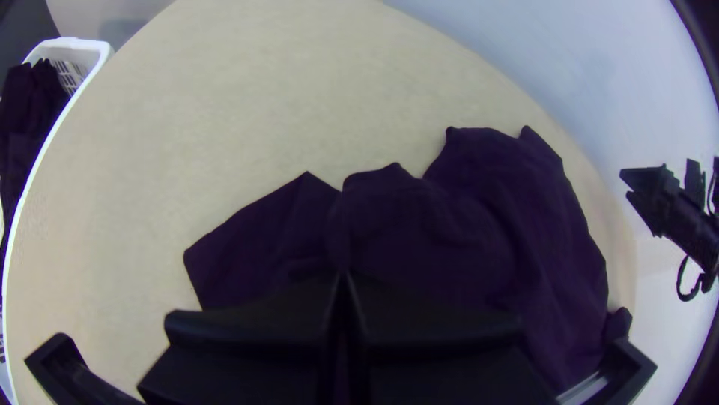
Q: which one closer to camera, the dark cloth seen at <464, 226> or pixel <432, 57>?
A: The closer one is the dark cloth seen at <464, 226>.
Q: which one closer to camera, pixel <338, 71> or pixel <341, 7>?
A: The closer one is pixel <338, 71>.
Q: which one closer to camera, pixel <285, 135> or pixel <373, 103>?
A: The closer one is pixel <285, 135>.
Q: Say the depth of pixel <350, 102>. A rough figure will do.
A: Roughly 207 millimeters from the viewpoint.
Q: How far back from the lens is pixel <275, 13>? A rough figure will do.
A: I'd estimate 225 millimeters.
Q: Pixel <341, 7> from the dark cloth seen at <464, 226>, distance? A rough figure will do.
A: Somewhere around 287 millimeters.
